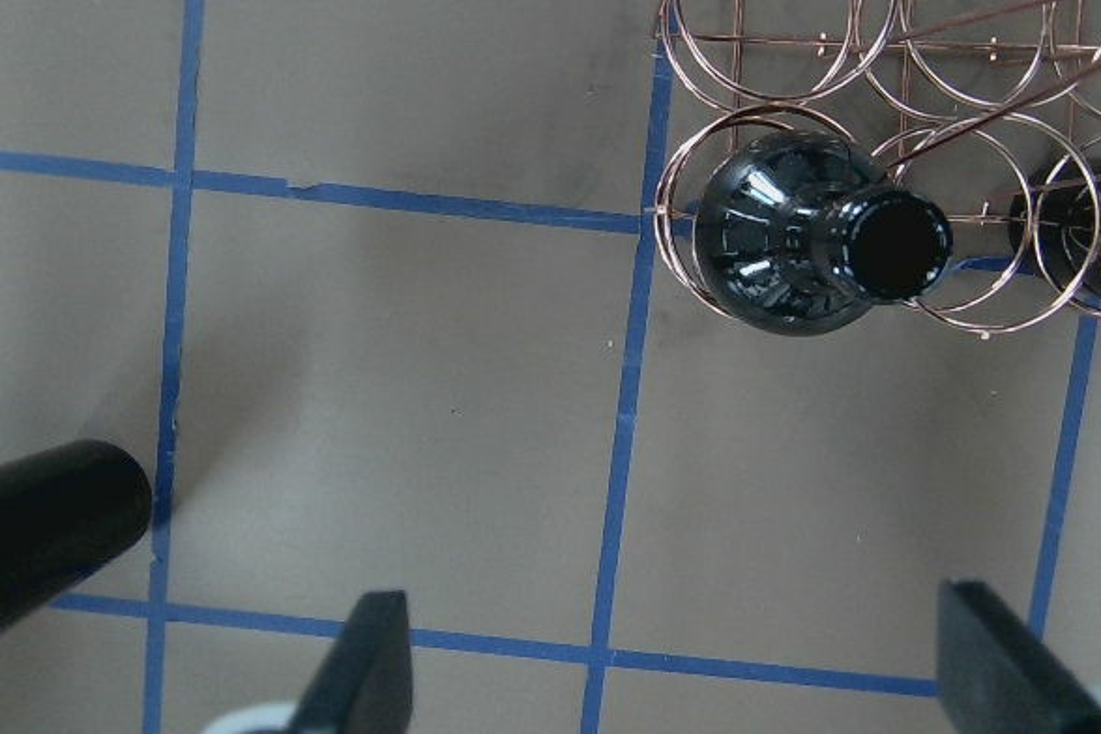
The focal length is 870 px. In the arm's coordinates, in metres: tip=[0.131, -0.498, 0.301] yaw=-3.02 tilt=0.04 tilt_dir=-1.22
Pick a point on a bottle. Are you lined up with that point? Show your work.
Bottle: at (809, 238)
Spot straight below the gripper: (634, 366)
Error right in the picture ≈ 0.045 m
Error up in the picture ≈ 0.067 m
Picture right, in the arm's axes = (cos(yaw), sin(yaw)) = (cos(-3.02), sin(-3.02)) = (-0.993, -0.121)
Picture up, in the arm's axes = (-sin(yaw), cos(yaw)) = (0.121, -0.993)
Move = error right · picture right + error up · picture up = 0.045 · (-0.993, -0.121) + 0.067 · (0.121, -0.993) = (-0.037, -0.072) m
Goal = tip + move = (0.131, -0.498) + (-0.037, -0.072) = (0.094, -0.570) m
Length of the move = √((-0.037)² + (-0.072)²) = 0.081 m
Lined up (within 0.02 m)? 0.081 ≥ 0.02, so no
